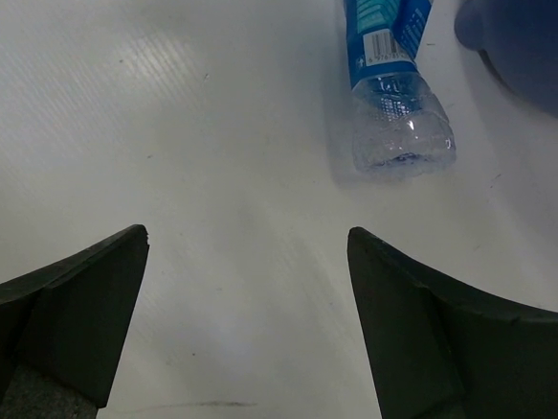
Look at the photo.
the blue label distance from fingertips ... 134mm
